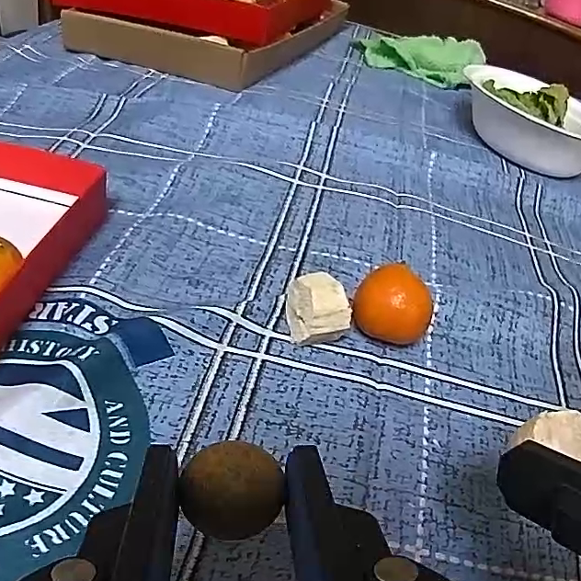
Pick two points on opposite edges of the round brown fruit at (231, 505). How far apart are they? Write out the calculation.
Actual size ≈ 2.2 cm
Edge pixels: (231, 440), (231, 541)
Size in the image = 541 - 440 = 101 px
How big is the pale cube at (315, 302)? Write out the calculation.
Actual size ≈ 2.9 cm
Edge pixels: (312, 272), (321, 342)
Size in the image = sqrt((321 - 312)^2 + (342 - 272)^2) = 71 px
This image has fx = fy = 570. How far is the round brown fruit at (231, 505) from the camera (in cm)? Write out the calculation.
Depth = focal length * actual size / size in the image = 570 * 2.2 / 101 = 12.4 cm
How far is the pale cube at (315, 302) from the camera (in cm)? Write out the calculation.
Depth = focal length * actual size / size in the image = 570 * 2.9 / 71 = 23.3 cm
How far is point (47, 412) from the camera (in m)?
0.195
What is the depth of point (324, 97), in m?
0.452
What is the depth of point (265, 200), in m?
0.321
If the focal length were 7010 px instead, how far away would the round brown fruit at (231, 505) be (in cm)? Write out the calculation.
Depth = focal length * actual size / size in the image = 7010 * 2.2 / 101 = 152.7 cm
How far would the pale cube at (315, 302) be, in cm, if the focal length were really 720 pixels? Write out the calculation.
Depth = focal length * actual size / size in the image = 720 * 2.9 / 71 = 29.4 cm
